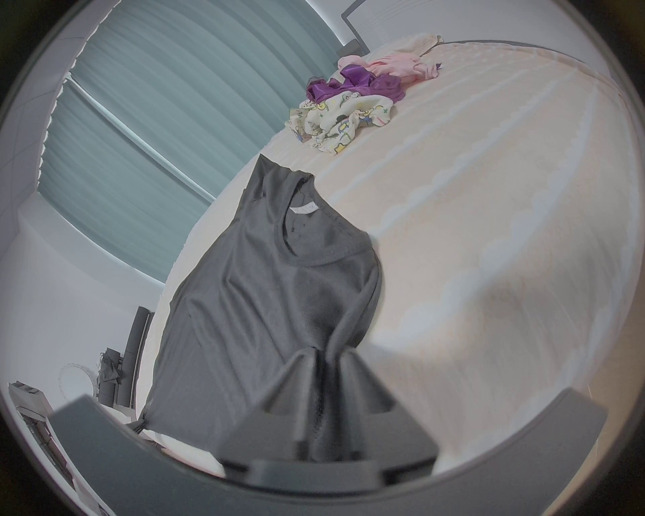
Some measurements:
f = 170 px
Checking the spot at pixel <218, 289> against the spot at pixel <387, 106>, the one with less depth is the spot at pixel <387, 106>.
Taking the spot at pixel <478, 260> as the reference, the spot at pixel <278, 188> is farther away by twenty-one centimetres.
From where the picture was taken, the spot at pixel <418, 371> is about seven centimetres away.
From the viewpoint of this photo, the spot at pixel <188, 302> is thirty-five centimetres away.
